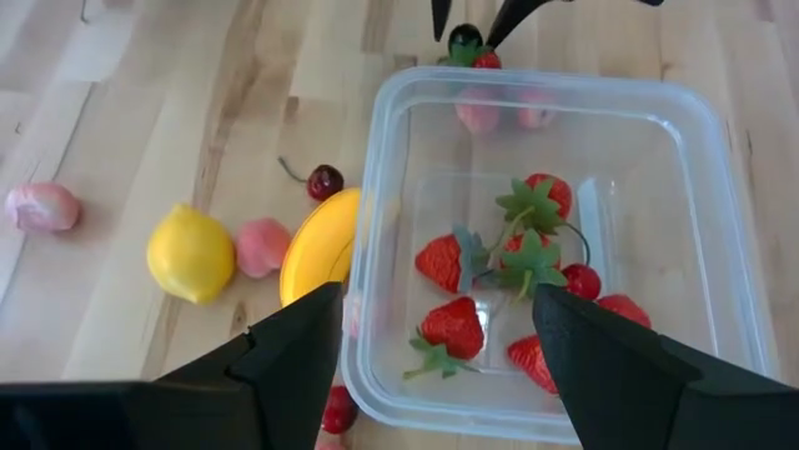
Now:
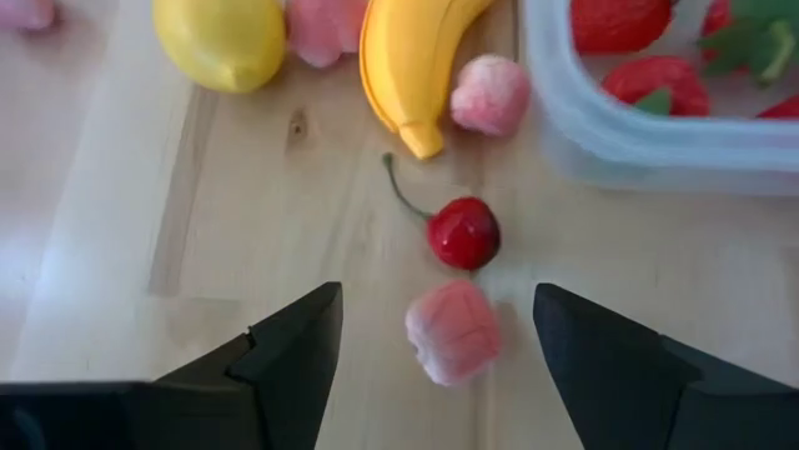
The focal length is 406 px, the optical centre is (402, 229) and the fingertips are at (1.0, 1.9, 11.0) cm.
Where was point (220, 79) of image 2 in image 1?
[185, 298]
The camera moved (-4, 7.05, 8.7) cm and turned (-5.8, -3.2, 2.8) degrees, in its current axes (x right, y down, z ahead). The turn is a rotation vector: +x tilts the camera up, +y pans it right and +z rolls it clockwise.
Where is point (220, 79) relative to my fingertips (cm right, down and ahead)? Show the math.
Same point in image 1: (185, 298)
Lens distortion: small
Without the rotation = (185, 298) rotated by (5.8, 3.2, -2.8) degrees = (218, 265)
Parallax in y = 265 − 79 = 186 px
Pixels from centre = 265 − 229 = 36 px
Depth = (focal length × move down − pixels from centre × move ahead) ÷ parallax = (406 × 7.05 − 36 × 8.7) ÷ 186 = (2862.3 − 313.2) ÷ 186 = 2549.1 ÷ 186 = 13.7 cm
Right of the camera = (x − centre x) × depth ÷ focal length = (220 − 402) × 13.7 ÷ 406 = -6.1 cm
Down from the camera = (y − centre y) × depth ÷ focal length = (79 − 229) × 13.7 ÷ 406 = -5.1 cm
From the fingertips = (right, down, depth) − fingertips = (-6.1, -5.1, 13.7) − (1.0, 1.9, 11.0) = (-7.1, -7.0, 2.7) cm
If I closed now, would that point be between the fingertips? no
